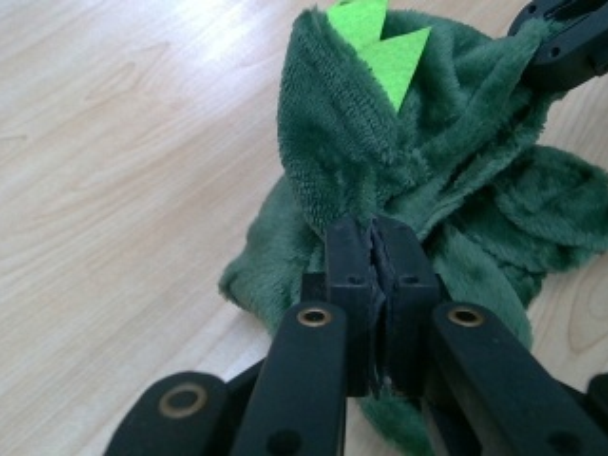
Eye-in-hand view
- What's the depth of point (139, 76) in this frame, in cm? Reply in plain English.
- The depth at point (139, 76) is 25 centimeters.
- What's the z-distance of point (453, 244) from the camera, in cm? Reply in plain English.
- Point (453, 244) lies at roughly 16 centimeters from the camera.
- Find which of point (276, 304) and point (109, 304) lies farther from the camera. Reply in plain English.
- Of the pair point (276, 304) and point (109, 304), the one farther out is point (109, 304).
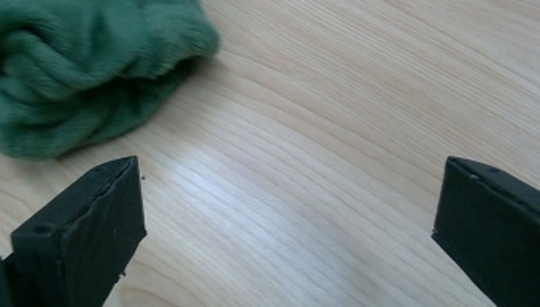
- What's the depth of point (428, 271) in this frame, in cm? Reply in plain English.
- The depth at point (428, 271) is 14 centimeters.
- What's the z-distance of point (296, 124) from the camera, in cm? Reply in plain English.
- Point (296, 124) lies at roughly 18 centimeters from the camera.
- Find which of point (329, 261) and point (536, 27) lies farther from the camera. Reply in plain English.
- Of the pair point (329, 261) and point (536, 27), the one farther out is point (536, 27).
